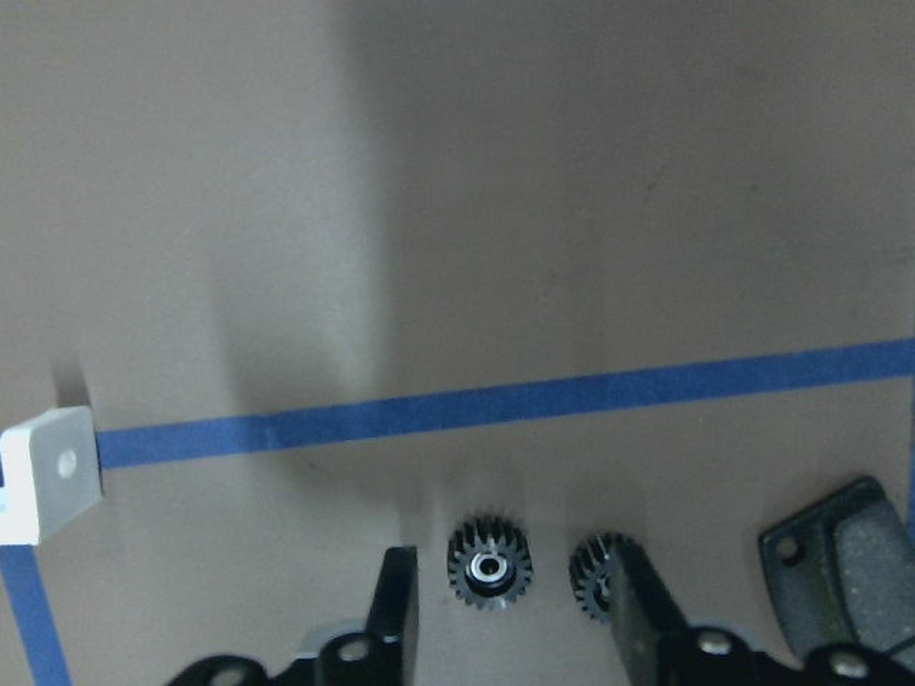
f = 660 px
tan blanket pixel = No tan blanket in this image
